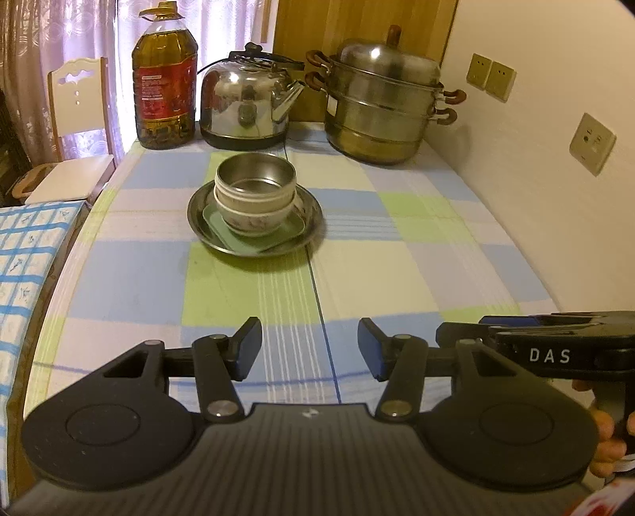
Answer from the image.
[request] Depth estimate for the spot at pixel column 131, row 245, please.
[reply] Close to 0.405 m.
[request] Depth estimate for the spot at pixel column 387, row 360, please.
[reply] Close to 0.096 m.
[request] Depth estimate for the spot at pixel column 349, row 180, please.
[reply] Close to 0.617 m.
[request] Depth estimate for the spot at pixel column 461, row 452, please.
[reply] Close to 0.042 m.
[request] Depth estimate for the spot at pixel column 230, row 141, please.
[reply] Close to 0.630 m.
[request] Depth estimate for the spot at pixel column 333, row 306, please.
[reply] Close to 0.388 m.
